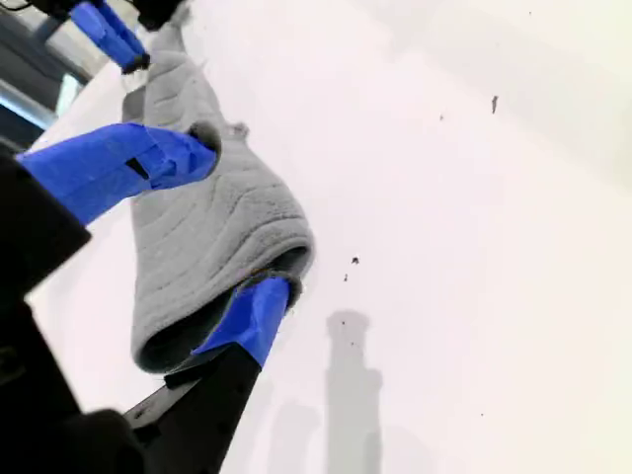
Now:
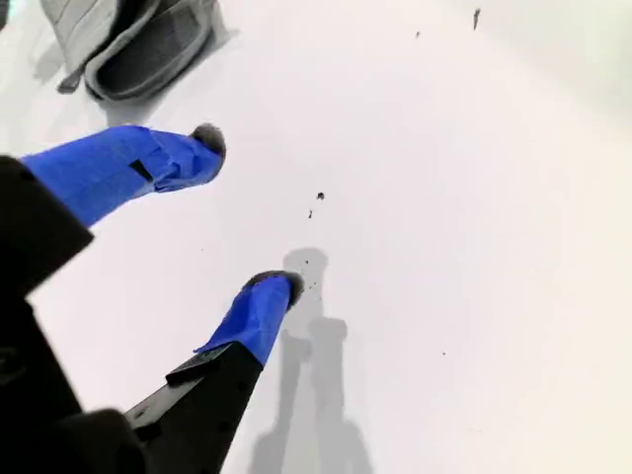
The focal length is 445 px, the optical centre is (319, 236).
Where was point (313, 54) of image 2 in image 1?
[346, 135]
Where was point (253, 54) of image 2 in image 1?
[291, 135]
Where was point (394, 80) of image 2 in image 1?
[421, 157]
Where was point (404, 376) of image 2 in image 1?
[444, 435]
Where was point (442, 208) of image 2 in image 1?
[473, 272]
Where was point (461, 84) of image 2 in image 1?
[484, 160]
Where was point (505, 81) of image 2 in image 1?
[524, 157]
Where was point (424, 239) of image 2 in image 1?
[456, 301]
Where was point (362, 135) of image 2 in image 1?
[394, 205]
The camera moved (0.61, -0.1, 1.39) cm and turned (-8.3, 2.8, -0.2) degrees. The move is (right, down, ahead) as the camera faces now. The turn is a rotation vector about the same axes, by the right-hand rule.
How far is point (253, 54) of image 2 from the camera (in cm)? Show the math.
In image 1: (291, 135)
Lens distortion: small
Corrected for the turn = (291, 135) rotated by (8.3, -2.8, 0.2) degrees = (268, 64)
Shift in x = 268 - 253 = 15 px
Pixels from centre = 268 - 319 = -51 px
Depth = (focal length * move right - pixels from centre * move ahead) / shift = (445 * 0.61 - (-51) * 1.39) / 15 = (271.45 - (-70.89)) / 15 = 342.34 / 15 = 22.8 cm
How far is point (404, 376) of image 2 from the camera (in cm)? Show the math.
In image 1: (444, 435)
Lens distortion: small
Corrected for the turn = (444, 435) rotated by (8.3, -2.8, 0.2) degrees = (415, 360)
Shift in y = 360 - 376 = -16 px
Pixels from centre = 360 - 236 = 124 px
Depth = (focal length * move down - pixels from centre * move ahead) / shift = (445 * (-0.1) - 124 * 1.39) / (-16) = (-44.5 - 172.36) / (-16) = -216.86 / (-16) = 13.6 cm
